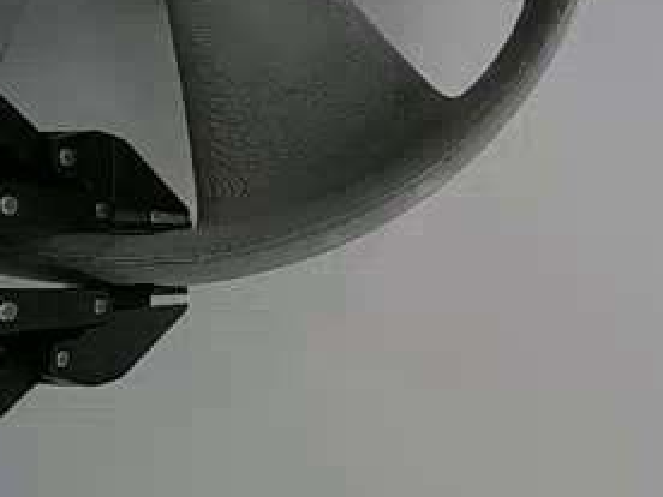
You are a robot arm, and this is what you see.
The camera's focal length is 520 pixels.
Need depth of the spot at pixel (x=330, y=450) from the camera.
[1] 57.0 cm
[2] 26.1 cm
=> [2] 26.1 cm
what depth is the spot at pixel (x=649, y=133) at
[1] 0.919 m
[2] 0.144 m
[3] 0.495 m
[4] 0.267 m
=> [4] 0.267 m
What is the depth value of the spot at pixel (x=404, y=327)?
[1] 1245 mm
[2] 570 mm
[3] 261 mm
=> [3] 261 mm
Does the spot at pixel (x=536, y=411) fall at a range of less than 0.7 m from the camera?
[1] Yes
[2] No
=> [1] Yes
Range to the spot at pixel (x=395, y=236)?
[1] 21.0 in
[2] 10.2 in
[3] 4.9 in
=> [2] 10.2 in
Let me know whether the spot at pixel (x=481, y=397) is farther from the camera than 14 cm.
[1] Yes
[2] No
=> [1] Yes
